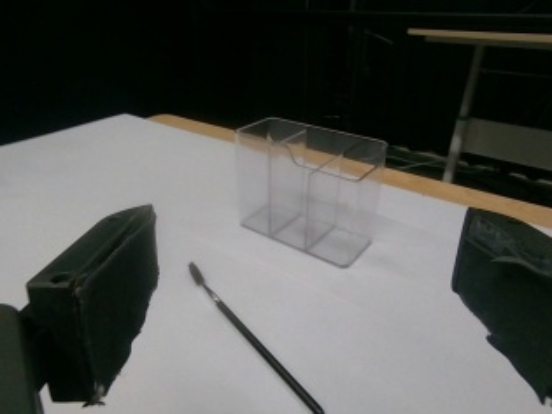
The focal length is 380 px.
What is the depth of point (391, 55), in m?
2.09
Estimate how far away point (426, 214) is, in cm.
42.1
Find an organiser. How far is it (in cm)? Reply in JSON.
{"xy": [309, 190], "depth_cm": 32.1}
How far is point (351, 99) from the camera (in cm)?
180.9
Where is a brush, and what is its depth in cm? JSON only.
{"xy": [251, 339], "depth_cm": 26.5}
